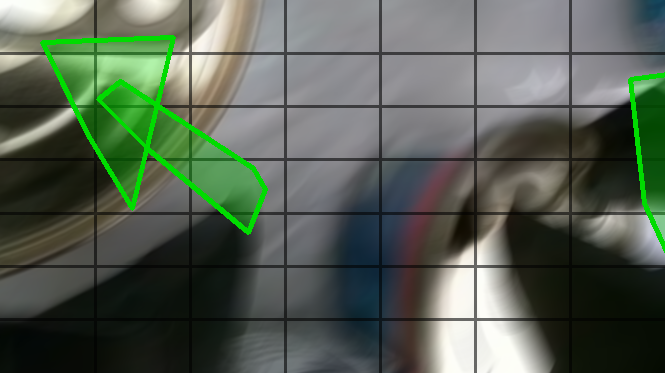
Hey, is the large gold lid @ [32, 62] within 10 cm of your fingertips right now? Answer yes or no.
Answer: yes
